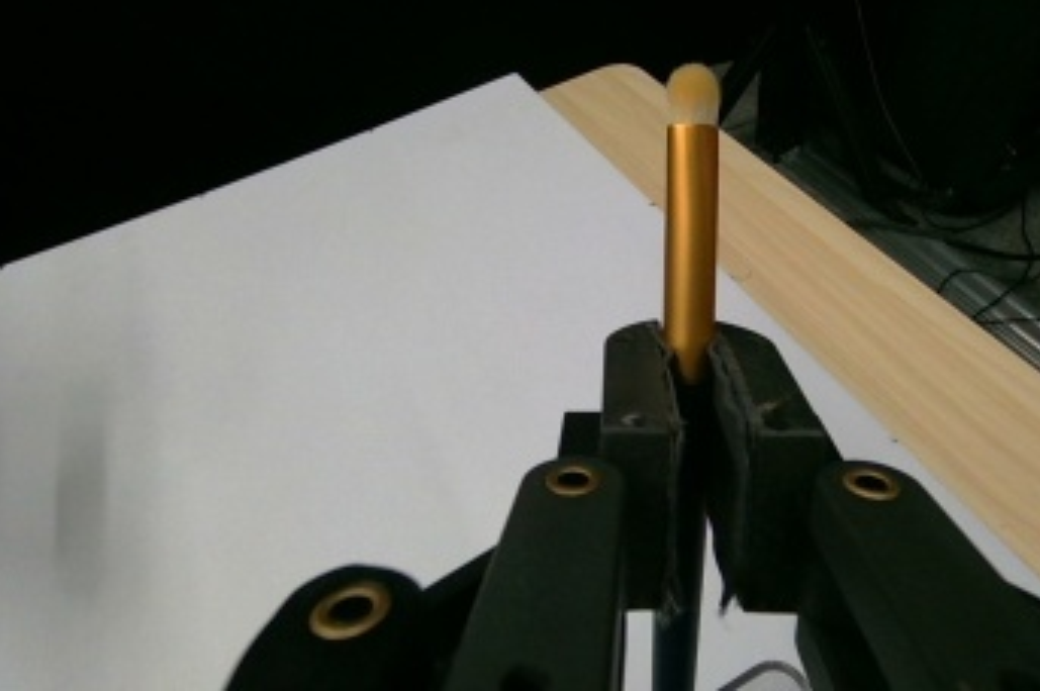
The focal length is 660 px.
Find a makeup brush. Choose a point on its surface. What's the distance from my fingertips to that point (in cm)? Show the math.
Where the fingertips would meet: pixel (670, 365), depth ≈ 11.2 cm
Makeup brush: pixel (692, 83), depth ≈ 9.2 cm
Forward = object depth - fingertip depth = 9.2 - 11.2 = -2.0 cm
Right of the fingertips ≈ 0.2 cm
Down from the fingertips ≈ -4.1 cm
Straight-line distance = √(forward² + right² + down²) = √((-2.0)² + 0.2² + (-4.1)²) = 4.6 cm
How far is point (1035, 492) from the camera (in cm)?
29.4
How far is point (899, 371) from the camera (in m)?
0.341
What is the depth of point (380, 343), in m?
0.355
